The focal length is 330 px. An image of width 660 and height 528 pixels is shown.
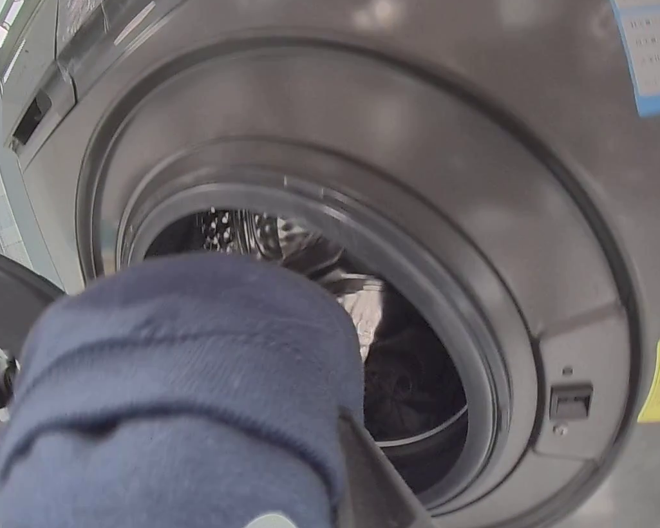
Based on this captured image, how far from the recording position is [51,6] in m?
0.178

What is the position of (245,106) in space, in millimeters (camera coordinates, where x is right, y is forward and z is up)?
(-43, 156, 80)

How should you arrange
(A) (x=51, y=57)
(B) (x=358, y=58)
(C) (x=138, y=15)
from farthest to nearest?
(A) (x=51, y=57), (C) (x=138, y=15), (B) (x=358, y=58)

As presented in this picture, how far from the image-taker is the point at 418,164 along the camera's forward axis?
0.448 ft

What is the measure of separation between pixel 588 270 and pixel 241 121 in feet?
0.586

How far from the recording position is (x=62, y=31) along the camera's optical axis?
0.576 ft

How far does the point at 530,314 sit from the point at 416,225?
0.069 m

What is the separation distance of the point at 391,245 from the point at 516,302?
65 mm

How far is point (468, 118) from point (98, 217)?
296 mm

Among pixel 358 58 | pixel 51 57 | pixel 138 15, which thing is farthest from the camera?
pixel 51 57

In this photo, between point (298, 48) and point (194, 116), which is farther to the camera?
point (194, 116)

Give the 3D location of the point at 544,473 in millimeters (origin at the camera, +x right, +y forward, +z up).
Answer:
(136, 175, -135)

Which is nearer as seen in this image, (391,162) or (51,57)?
(391,162)

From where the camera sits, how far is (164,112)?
0.177m

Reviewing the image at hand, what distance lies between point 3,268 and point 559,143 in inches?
16.82

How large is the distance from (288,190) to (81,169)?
20.8 cm

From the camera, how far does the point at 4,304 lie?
235 mm

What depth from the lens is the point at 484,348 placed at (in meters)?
0.159

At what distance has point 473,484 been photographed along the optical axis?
0.202 m

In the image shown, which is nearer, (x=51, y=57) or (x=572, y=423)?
(x=572, y=423)

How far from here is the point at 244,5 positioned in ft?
0.413

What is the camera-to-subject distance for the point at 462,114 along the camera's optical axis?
118mm

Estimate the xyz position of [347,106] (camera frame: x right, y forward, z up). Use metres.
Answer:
(0.008, 0.136, 0.068)
